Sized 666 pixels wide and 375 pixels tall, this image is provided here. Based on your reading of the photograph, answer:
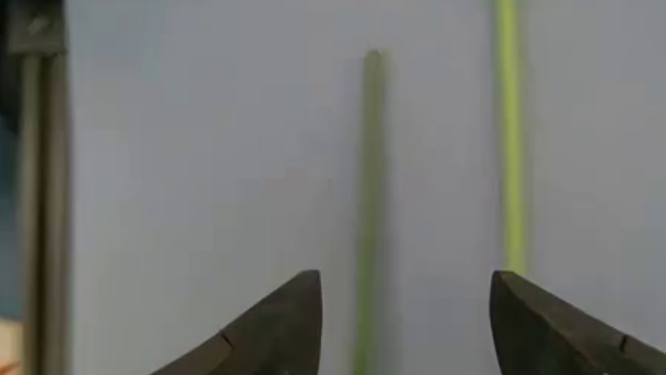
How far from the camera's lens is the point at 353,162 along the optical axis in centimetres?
14.6

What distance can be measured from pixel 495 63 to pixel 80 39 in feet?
0.448

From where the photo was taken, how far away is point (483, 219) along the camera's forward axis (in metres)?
0.135

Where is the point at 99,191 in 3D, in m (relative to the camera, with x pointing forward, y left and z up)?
(0.168, 0.078, -0.001)

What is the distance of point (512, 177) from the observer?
0.438ft

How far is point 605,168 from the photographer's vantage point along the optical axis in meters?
0.127

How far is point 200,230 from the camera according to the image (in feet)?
0.519

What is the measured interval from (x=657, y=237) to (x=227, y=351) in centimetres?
11.6

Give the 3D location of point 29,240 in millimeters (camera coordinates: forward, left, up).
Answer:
(169, 103, -18)

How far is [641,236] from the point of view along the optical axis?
0.124m

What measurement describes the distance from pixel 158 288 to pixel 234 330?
9.7 cm

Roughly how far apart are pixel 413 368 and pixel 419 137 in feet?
0.222

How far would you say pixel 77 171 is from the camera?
17.0 cm

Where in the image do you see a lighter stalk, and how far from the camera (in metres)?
(510,117), 0.134 metres

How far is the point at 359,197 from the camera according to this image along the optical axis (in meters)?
0.145

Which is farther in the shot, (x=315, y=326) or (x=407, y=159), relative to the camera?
(x=407, y=159)

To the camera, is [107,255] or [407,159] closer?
[407,159]

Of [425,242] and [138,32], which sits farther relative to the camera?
[138,32]

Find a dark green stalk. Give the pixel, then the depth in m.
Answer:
[369, 239], 0.143 m
